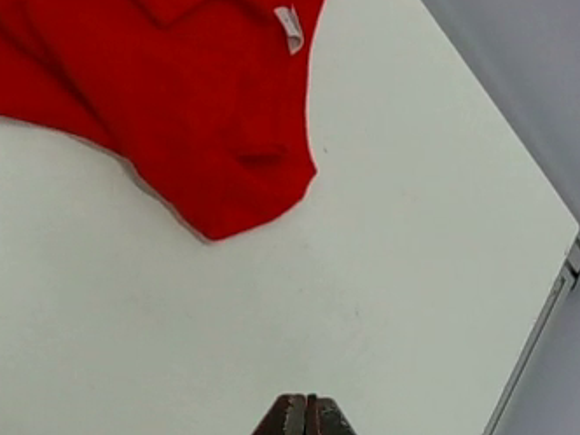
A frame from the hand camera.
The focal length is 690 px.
(1) How much do the fingers need to go left or right to get in line with the shirt near x=152, y=55?
Solution: 9.2 cm to the left
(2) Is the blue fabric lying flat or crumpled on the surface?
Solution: The fabric is red, not blue.
(3) how far is the shirt near x=152, y=55 in front of gripper along the direction its pointing
Solution: ~30.4 cm
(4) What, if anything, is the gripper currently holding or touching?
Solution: The gripper does not appear to be holding or touching anything.
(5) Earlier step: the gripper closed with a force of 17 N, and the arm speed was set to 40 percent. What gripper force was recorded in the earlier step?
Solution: The recorded gripper force was 17 N.
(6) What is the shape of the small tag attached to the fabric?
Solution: Roughly a narrow rectangle.
